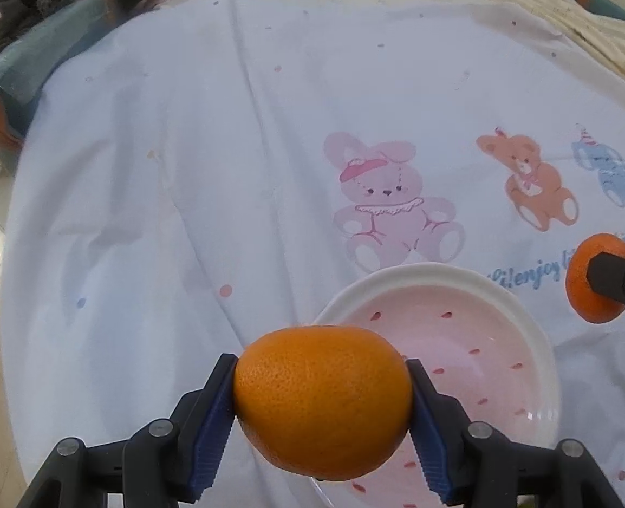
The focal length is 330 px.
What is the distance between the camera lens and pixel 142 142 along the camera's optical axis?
0.322 metres

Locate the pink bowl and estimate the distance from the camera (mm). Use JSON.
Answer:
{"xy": [523, 323], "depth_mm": 216}

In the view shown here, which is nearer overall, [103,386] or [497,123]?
[103,386]

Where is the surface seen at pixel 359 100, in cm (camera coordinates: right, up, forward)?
(5.4, 18.2, 36.2)

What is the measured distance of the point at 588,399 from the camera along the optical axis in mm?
185

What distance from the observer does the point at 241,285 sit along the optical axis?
25.0 cm

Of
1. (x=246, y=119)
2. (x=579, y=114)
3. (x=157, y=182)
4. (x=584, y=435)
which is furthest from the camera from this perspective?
(x=579, y=114)

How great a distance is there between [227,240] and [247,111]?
16.3 centimetres

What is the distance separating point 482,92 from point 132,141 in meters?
0.440

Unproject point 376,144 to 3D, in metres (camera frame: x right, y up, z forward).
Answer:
(0.065, 0.113, 0.328)

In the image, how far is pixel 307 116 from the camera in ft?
1.131

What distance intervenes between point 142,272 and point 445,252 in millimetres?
254

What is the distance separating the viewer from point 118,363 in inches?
8.14

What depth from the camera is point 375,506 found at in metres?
0.161

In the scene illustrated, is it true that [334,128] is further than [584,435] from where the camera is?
Yes

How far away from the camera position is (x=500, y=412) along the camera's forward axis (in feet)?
0.656

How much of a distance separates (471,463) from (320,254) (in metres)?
0.215

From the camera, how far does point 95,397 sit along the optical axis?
0.190 m
